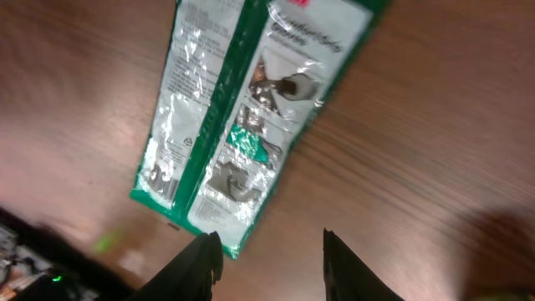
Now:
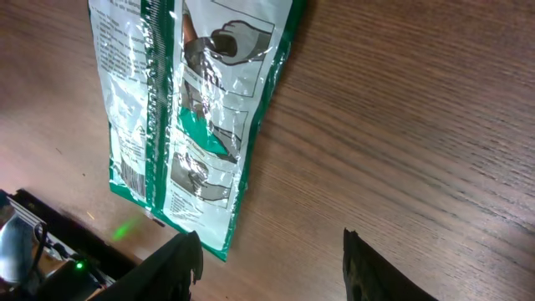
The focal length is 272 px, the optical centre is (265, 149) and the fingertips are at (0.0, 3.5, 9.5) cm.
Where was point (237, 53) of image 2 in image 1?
[297, 93]
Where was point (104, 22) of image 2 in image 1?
[183, 57]
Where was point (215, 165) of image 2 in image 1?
[256, 171]
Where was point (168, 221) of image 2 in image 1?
[186, 224]
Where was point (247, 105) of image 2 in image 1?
[294, 128]
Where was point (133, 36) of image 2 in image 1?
[210, 70]
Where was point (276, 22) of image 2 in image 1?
[326, 78]
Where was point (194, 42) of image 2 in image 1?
[263, 82]
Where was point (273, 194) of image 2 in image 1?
[293, 197]
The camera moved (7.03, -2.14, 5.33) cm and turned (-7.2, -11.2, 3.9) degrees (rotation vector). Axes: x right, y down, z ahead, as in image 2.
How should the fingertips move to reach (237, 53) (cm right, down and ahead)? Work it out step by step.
Same point in image 1: (297, 93)
Lens distortion: small
With the camera's turn undone = (297, 93) rotated by (7.2, 11.2, -3.9) degrees = (350, 49)
Disparity in x = 350 - 237 = 113 px
Pixels from centre = 350 - 265 = 85 px
Depth = (focal length * move right - pixels from centre * move ahead) / disparity = (272 * 7.03 - 85 * 5.33) / 113 = (1912.16 - 453.05) / 113 = 1459.11 / 113 = 12.9 cm
Right of the camera = (x - centre x) * depth / focal length = (237 - 265) * 12.9 / 272 = -1.3 cm
Down from the camera = (y - centre y) * depth / focal length = (53 - 149) * 12.9 / 272 = -4.6 cm
From the fingertips = (right, down, depth) - fingertips = (-1.3, -4.6, 12.9) - (0.0, 3.5, 9.5) = (-1.3, -8.1, 3.4) cm
Would the fingertips close on that exact spot? no
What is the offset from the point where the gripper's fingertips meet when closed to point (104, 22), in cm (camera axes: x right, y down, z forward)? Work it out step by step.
Same point in image 1: (183, 57)
Lens distortion: small
With the camera's turn undone = (183, 57) rotated by (7.2, 11.2, -3.9) degrees = (229, 26)
Disparity in x = 229 - 104 = 125 px
Pixels from centre = 229 - 265 = -36 px
Depth = (focal length * move right - pixels from centre * move ahead) / disparity = (272 * 7.03 - (-36) * 5.33) / 125 = (1912.16 - (-191.88)) / 125 = 2104.04 / 125 = 16.8 cm
Right of the camera: about -10.1 cm
Down from the camera: about -8.0 cm
From the fingertips = (right, down, depth) - fingertips = (-10.1, -8.0, 16.8) - (0.0, 3.5, 9.5) = (-10.1, -11.5, 7.3) cm
Would the fingertips close on that exact spot? no
